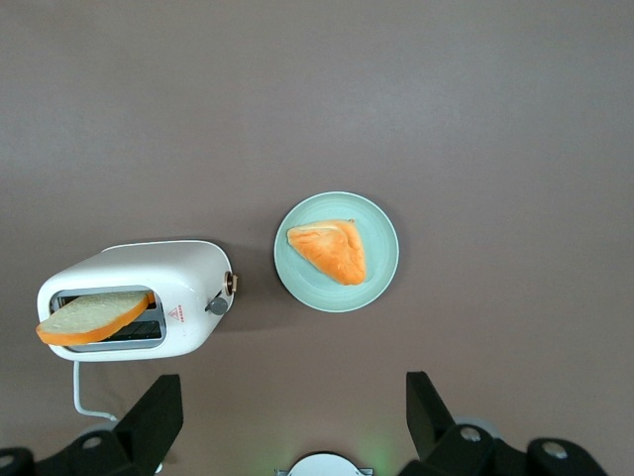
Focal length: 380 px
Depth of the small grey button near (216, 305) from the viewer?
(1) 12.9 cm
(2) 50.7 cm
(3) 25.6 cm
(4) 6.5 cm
(2) 50.7 cm
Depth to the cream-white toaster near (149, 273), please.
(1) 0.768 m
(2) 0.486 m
(2) 0.486 m
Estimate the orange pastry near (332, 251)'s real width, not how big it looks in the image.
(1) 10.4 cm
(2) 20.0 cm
(1) 10.4 cm
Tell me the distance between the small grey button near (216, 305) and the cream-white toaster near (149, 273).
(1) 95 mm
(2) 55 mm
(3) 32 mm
(1) 95 mm
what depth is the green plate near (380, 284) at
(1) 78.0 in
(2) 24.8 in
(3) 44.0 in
(2) 24.8 in
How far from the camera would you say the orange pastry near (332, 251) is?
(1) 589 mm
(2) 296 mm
(1) 589 mm
